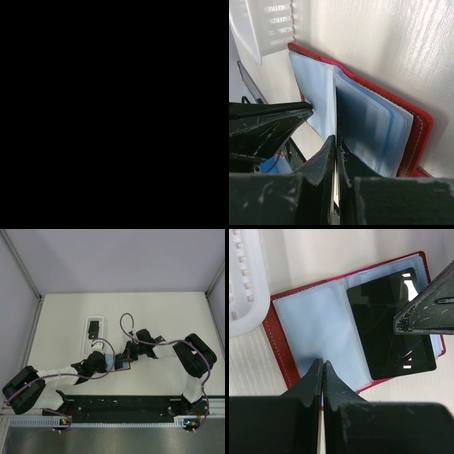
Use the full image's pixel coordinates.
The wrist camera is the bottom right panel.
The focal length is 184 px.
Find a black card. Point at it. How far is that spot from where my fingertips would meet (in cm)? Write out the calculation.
Where the fingertips would meet: at (322, 365), depth ~ 14.9 cm
Black card: at (384, 322), depth ~ 16.5 cm
Forward = object depth - fingertip depth = 16.5 - 14.9 = 1.6 cm
Right of the fingertips ~ 5.6 cm
Down from the fingertips ~ -3.6 cm
Distance = sqrt(forward**2 + right**2 + down**2) = sqrt(1.6**2 + 5.6**2 + (-3.6)**2) = 6.8 cm
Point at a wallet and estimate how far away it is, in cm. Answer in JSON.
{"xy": [275, 346], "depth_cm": 14.6}
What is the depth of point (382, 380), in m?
0.174
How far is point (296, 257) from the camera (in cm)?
14.5
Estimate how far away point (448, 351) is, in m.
0.195
